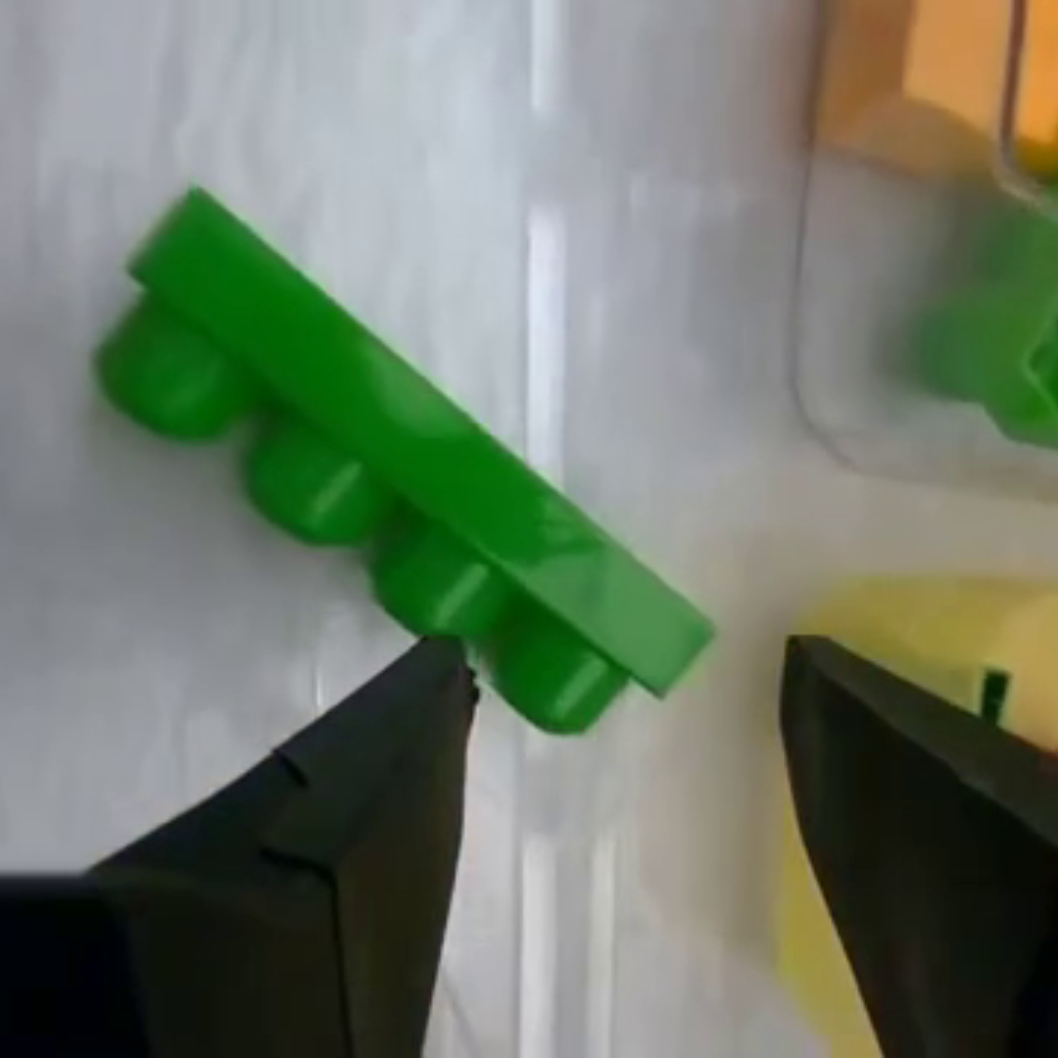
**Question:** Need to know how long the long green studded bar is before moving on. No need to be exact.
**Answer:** Roughly 119 millimetres.

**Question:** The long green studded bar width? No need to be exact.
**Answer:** Roughly 34 millimetres.

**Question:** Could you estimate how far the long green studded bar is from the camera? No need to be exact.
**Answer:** Roughly 172 millimetres.

